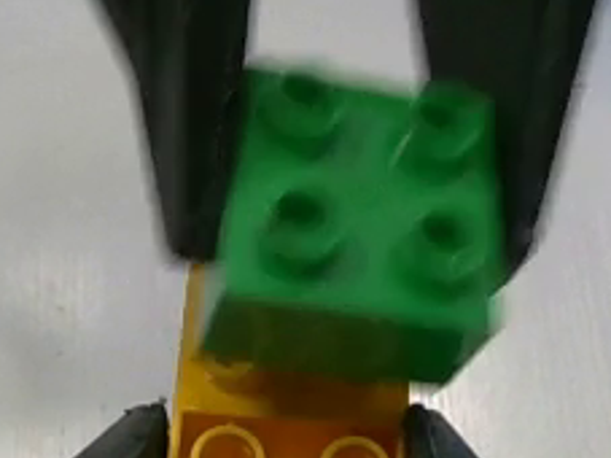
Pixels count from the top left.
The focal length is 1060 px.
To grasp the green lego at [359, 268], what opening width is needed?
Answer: Approximately 3.0 cm.
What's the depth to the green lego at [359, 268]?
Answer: Estimated at 11.4 cm.
